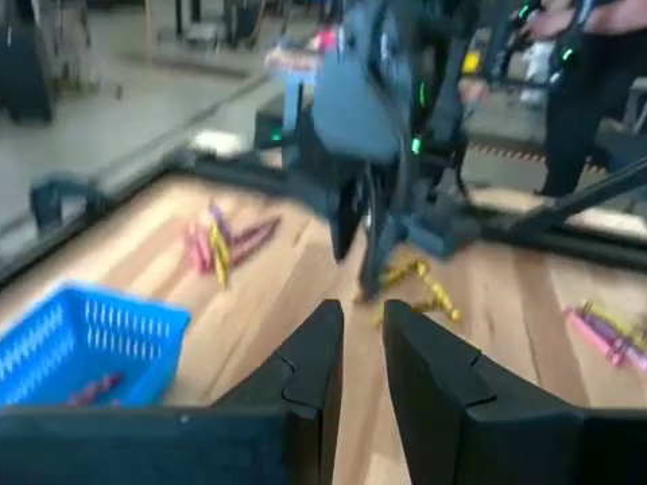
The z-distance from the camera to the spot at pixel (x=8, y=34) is two hundred seventy-six centimetres.
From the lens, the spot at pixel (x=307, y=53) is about one hundred sixty-five centimetres away.
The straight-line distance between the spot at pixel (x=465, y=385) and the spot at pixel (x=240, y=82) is four hundred seventy-four centimetres.
